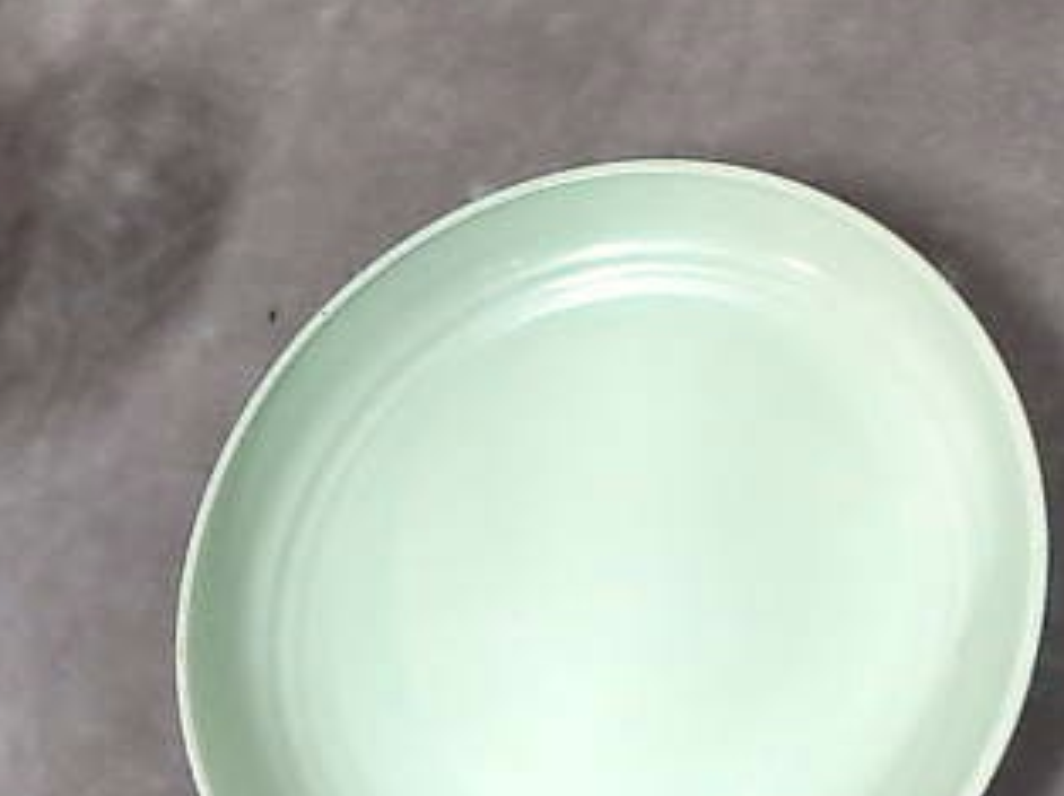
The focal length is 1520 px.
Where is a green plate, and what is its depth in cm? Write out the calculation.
Location: (615, 587)
Edges: (181, 604), (1041, 604)
Apparent size = 1041 - 181 = 860 px
Real size: about 19.2 cm
Depth = focal length * real size / apparent size = 1520 * 19.2 / 860 = 33.9 cm
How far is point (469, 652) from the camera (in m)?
0.358
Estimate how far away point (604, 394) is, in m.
0.362
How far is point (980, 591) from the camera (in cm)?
30.5
